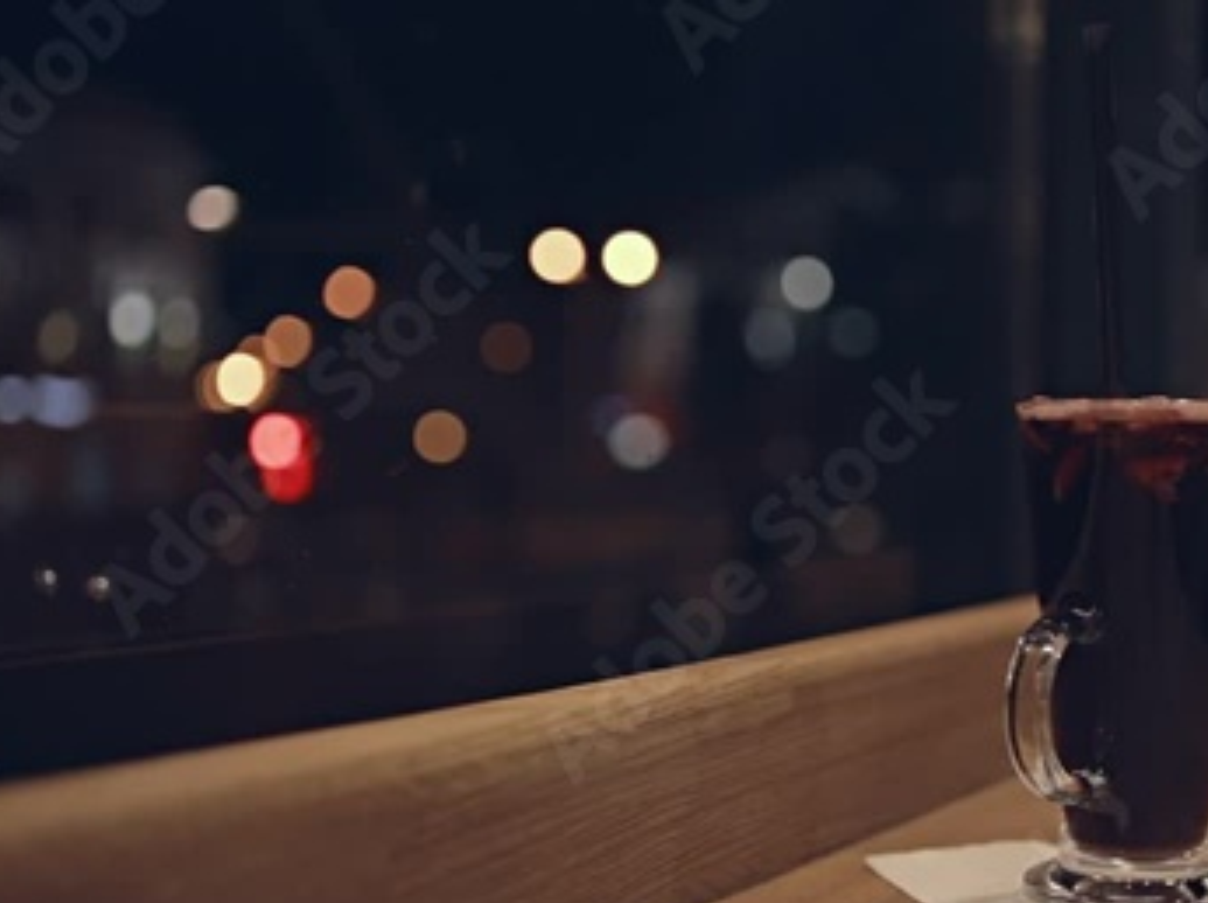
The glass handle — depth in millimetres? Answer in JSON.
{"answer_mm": 815}

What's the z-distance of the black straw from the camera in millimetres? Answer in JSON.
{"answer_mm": 864}

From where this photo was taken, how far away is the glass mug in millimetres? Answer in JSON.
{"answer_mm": 833}

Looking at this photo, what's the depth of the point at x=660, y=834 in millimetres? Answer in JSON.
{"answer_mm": 819}

